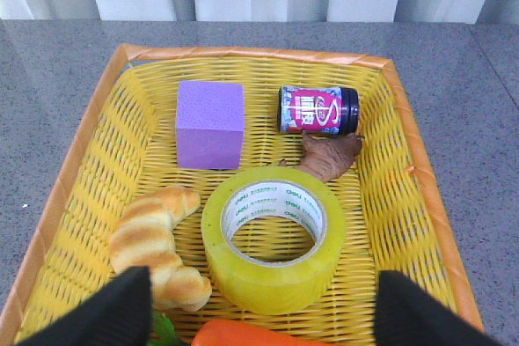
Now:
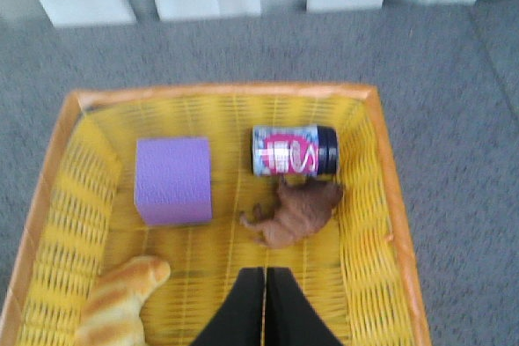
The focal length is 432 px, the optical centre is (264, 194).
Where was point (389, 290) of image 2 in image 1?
[411, 213]
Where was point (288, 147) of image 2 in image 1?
[314, 101]
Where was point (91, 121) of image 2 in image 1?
[135, 72]
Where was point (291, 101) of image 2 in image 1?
[316, 66]
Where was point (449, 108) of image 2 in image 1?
[457, 96]
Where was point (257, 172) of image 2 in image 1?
[284, 125]
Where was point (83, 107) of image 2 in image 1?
[130, 58]
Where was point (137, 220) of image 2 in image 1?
[170, 163]
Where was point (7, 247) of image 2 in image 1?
[44, 180]
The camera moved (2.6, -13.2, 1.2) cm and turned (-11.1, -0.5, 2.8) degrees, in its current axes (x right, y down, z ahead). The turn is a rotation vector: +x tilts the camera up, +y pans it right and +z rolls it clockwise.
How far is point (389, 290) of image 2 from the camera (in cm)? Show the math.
In image 1: (411, 213)
Lens distortion: small
Without the rotation = (411, 213) rotated by (11.1, 0.5, -2.8) degrees = (416, 121)
Disparity in y = 121 - 290 = -169 px
Pixels from centre = 121 - 194 = -73 px
Depth = (focal length · move down - pixels from centre · move ahead) / disparity = (432 · (-13.2) - (-73) · 1.2) / (-169) = (-5702.4 - (-87.6)) / (-169) = -5614.8 / (-169) = 33.2 cm
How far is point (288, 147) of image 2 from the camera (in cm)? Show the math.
In image 1: (314, 101)
Lens distortion: small
Without the rotation = (314, 101) rotated by (11.1, 0.5, -2.8) degrees = (314, 6)
Disparity in y = 6 - 147 = -141 px
Pixels from centre = 6 - 194 = -188 px
Depth = (focal length · move down - pixels from centre · move ahead) / disparity = (432 · (-13.2) - (-188) · 1.2) / (-141) = (-5702.4 - (-225.6)) / (-141) = -5476.8 / (-141) = 38.8 cm
